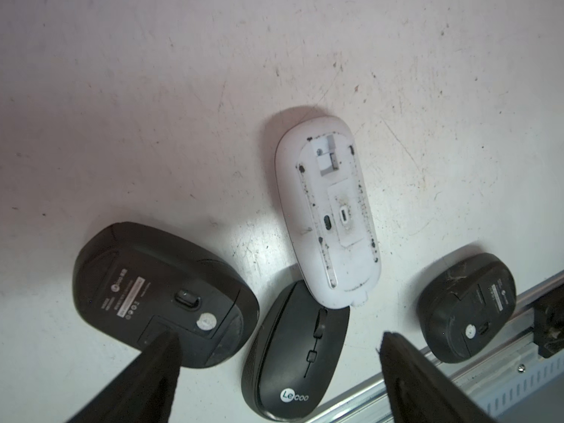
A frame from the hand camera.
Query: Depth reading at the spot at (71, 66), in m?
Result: around 0.118 m
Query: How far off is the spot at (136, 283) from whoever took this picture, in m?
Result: around 0.122 m
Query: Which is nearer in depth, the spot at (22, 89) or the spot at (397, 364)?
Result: the spot at (397, 364)
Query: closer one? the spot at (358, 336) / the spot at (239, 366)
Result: the spot at (239, 366)
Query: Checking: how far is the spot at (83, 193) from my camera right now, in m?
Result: around 0.131 m
